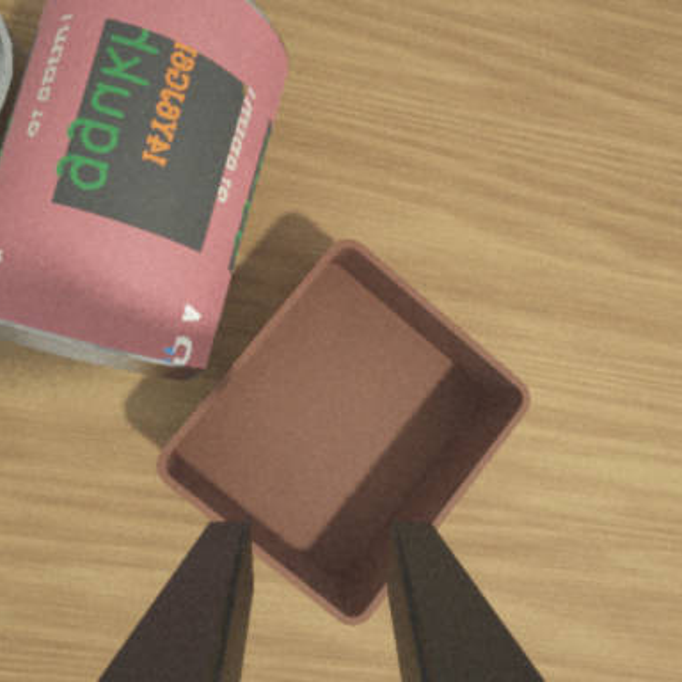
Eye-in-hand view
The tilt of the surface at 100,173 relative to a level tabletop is 2°.
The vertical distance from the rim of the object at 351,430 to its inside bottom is 3.3 centimetres.
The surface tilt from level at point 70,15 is 32°.
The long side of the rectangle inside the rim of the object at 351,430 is 9.5 centimetres.
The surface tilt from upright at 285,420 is 90°.
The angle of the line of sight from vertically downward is 11°.
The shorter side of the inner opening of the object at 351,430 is 8.2 centimetres.
